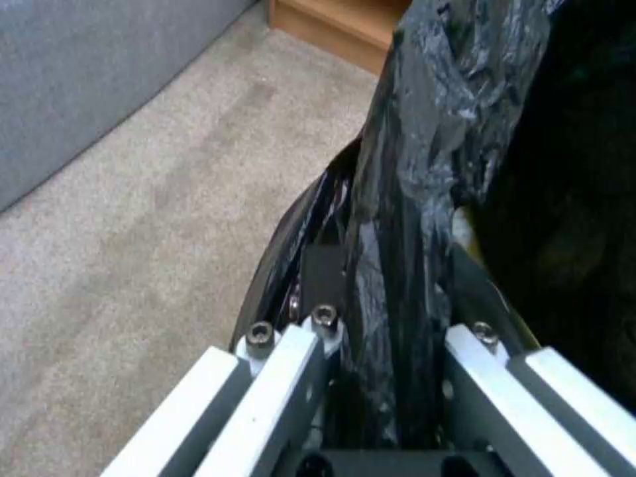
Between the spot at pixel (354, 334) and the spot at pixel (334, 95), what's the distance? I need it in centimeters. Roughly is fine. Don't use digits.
Sixty-eight centimetres
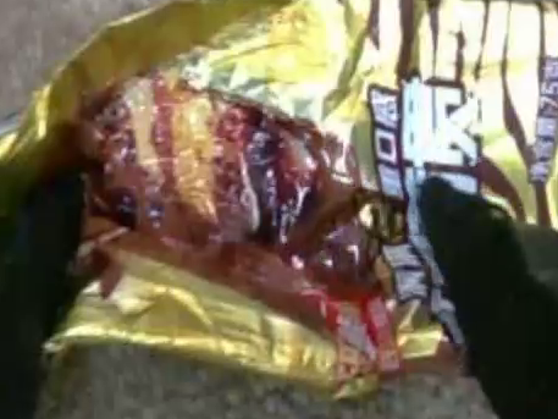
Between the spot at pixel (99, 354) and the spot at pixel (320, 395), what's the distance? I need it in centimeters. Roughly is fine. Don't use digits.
Five centimetres
